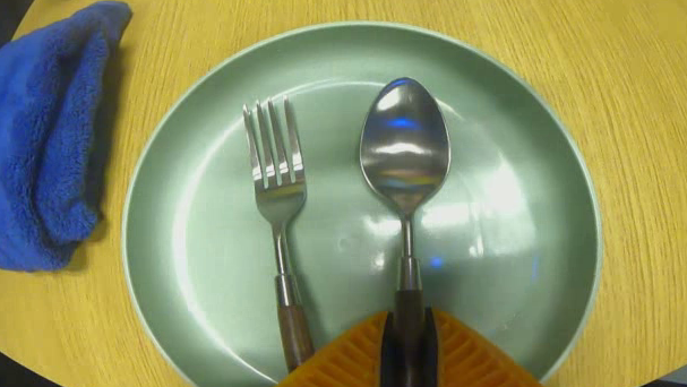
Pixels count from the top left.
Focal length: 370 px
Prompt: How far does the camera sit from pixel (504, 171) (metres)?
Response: About 0.146 metres.

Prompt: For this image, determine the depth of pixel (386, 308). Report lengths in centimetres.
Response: Pixel (386, 308) sits about 14.5 centimetres away.

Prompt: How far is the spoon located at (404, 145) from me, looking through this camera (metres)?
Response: Approximately 0.144 metres.

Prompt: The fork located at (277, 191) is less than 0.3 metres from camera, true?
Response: Yes

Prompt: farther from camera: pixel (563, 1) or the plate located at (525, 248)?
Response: That would be pixel (563, 1).

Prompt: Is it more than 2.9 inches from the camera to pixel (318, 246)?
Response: Yes

